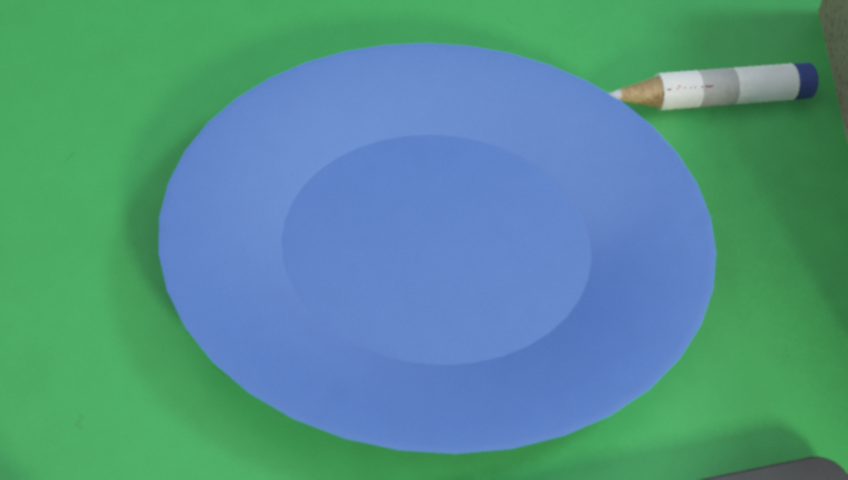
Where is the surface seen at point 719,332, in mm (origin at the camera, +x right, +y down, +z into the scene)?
(113, 35, 467)

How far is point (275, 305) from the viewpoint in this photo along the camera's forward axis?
0.455 metres

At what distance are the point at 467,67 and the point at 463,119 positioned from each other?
27mm

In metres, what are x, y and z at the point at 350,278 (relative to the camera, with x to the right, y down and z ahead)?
(-0.028, 0.015, 0.471)

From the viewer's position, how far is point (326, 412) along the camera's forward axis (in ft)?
1.360

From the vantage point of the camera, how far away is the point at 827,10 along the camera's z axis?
59.3cm

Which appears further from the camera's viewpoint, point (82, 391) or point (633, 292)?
point (633, 292)

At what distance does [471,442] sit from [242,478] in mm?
79

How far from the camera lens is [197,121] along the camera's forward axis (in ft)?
1.749

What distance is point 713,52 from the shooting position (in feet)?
1.911

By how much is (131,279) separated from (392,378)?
0.113m

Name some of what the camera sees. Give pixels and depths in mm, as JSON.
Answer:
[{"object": "marker", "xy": [724, 86], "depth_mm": 544}]

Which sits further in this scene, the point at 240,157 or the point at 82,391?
the point at 240,157

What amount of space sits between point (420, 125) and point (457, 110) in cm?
1.8

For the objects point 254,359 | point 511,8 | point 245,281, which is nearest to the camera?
point 254,359

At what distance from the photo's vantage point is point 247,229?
1.573 ft

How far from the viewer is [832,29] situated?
58.2cm

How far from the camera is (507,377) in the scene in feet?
1.434
